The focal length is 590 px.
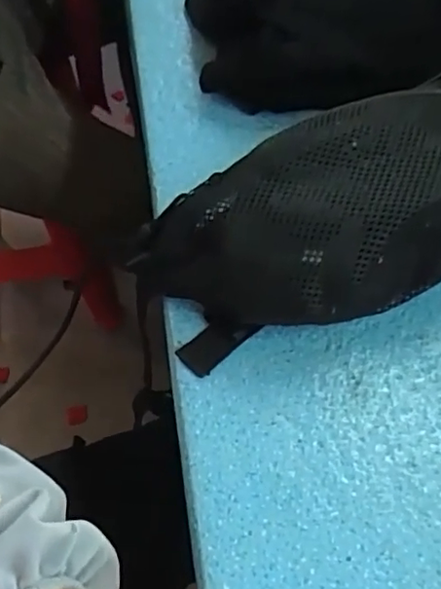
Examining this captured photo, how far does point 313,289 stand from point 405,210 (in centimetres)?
6.4

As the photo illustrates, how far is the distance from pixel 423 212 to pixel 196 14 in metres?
0.345

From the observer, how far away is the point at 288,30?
0.490 m

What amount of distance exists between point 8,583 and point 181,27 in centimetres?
50.0

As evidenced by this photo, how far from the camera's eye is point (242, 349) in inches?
14.99

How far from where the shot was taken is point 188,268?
0.370 m

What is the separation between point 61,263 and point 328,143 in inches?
30.21

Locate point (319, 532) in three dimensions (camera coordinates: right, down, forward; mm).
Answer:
(54, 133, 315)

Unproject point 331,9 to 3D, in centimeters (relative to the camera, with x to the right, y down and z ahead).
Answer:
(8.3, -21.4, 49.8)

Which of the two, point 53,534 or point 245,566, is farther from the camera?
point 245,566

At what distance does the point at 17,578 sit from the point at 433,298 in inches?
12.26

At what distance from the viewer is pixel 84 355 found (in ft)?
3.788

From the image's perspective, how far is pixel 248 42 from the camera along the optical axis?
1.618 feet

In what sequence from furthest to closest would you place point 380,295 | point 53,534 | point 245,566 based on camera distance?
point 380,295 → point 245,566 → point 53,534

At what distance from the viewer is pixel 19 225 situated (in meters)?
1.351

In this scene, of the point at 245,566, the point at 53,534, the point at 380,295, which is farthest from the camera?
the point at 380,295

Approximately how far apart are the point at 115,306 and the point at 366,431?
797 mm

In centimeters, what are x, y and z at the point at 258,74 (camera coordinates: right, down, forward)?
(2.8, -16.7, 49.7)

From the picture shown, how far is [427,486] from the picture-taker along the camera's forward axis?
0.333 meters

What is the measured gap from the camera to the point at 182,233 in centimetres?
37.5

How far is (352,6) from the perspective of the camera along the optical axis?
1.628 ft

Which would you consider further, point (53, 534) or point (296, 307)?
point (296, 307)
